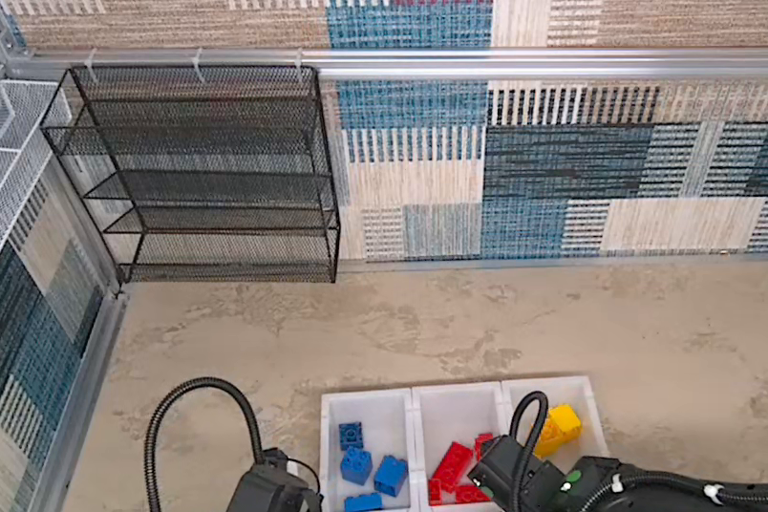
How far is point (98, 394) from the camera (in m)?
1.086
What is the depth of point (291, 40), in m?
0.952
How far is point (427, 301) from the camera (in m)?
1.185
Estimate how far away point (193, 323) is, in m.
1.160
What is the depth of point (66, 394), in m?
1.129
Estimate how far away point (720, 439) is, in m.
1.012
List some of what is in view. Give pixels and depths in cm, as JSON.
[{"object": "black wire shelf rack", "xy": [189, 173], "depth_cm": 111.4}]
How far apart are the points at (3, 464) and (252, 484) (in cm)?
51.5
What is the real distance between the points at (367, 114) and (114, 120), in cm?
36.1
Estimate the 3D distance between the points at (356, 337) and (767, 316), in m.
0.657
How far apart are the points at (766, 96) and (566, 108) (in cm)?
28.4
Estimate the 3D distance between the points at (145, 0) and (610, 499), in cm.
80.5
